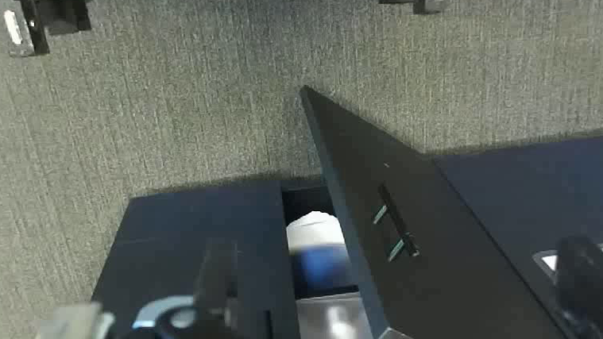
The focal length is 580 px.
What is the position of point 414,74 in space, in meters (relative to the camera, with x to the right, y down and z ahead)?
(0.234, -0.197, 1.223)

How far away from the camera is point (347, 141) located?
92.7cm

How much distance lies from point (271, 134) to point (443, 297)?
2.428 ft

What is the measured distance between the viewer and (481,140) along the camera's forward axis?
128.5 centimetres

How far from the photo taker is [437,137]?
1.279m

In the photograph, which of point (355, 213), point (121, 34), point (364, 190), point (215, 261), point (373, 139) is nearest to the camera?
point (215, 261)

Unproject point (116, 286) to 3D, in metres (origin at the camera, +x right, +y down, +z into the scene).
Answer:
(-0.291, 0.185, 0.905)

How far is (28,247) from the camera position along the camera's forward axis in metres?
1.325

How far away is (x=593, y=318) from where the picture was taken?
14.0 centimetres

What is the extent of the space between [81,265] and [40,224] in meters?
0.133

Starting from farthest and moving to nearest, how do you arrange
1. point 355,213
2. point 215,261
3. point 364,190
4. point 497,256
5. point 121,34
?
1. point 121,34
2. point 497,256
3. point 364,190
4. point 355,213
5. point 215,261

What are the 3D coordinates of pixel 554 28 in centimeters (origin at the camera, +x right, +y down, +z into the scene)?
(50.9, -28.4, 119.7)

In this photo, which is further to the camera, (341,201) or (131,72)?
(131,72)

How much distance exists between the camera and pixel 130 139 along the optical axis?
1249mm

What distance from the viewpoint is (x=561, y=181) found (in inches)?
41.87

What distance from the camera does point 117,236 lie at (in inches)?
41.49

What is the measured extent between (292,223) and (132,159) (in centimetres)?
42.1

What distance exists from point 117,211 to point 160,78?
1.069 ft

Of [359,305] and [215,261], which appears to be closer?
[215,261]

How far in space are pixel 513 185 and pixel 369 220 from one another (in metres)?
0.519

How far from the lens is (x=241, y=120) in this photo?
1.248 m

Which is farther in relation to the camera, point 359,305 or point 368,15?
point 368,15

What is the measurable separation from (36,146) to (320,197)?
61.2 cm
